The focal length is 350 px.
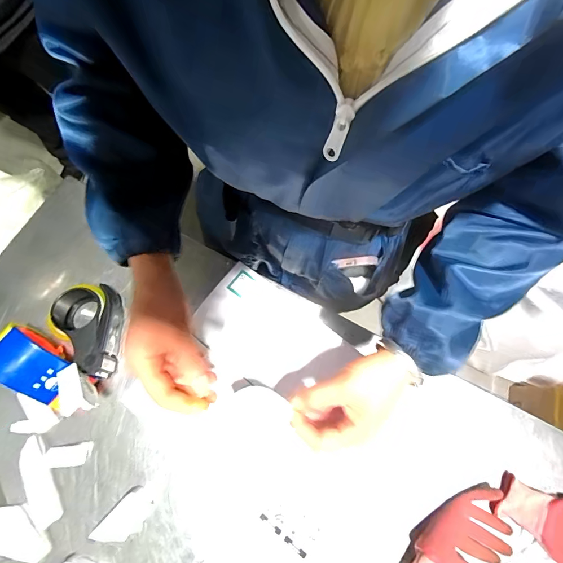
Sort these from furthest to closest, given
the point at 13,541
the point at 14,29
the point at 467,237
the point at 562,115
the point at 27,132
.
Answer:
the point at 27,132 > the point at 14,29 > the point at 13,541 > the point at 467,237 > the point at 562,115

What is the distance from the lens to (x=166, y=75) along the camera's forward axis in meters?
0.239

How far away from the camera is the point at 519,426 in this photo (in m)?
0.563

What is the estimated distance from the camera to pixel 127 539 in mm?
519

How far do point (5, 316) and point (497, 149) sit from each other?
78.0cm

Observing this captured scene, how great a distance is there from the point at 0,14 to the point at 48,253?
552 mm

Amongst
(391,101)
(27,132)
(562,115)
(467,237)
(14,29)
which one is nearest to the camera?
(391,101)

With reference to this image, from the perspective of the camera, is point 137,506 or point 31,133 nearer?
point 137,506

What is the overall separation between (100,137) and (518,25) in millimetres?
329

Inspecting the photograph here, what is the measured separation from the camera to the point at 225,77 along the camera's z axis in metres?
0.213

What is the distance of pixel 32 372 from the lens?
1.770 feet

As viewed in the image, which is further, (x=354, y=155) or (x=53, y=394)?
(x=53, y=394)

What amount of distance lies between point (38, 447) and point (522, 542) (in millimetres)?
756

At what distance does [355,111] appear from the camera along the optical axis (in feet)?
0.608

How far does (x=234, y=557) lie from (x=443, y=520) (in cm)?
31.4

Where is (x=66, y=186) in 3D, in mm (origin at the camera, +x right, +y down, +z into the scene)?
(-449, -199, 725)

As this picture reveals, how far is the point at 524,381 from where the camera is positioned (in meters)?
1.212

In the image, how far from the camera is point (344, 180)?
0.242 m

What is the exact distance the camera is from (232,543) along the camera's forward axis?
1.735 feet

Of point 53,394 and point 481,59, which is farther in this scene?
point 53,394

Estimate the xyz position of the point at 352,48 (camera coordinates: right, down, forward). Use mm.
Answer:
(36, -116, 173)

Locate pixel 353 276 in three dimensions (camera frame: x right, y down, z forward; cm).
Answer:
(10.5, -0.7, 50.4)

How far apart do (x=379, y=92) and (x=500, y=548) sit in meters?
0.644
